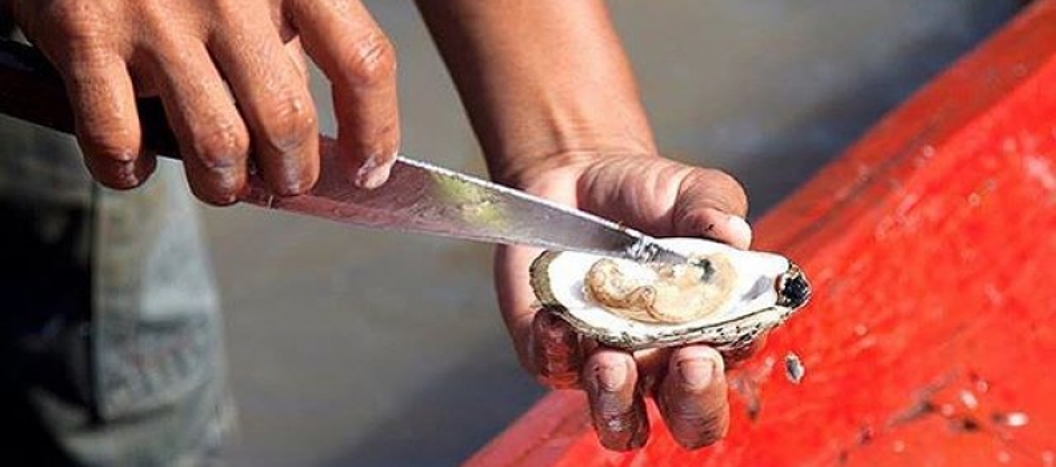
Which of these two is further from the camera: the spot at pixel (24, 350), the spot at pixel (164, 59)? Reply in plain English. It's the spot at pixel (24, 350).
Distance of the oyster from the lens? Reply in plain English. About 92.7 cm from the camera.
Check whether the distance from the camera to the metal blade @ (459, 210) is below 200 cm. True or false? true
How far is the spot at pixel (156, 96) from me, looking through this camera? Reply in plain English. About 81.1 cm from the camera.
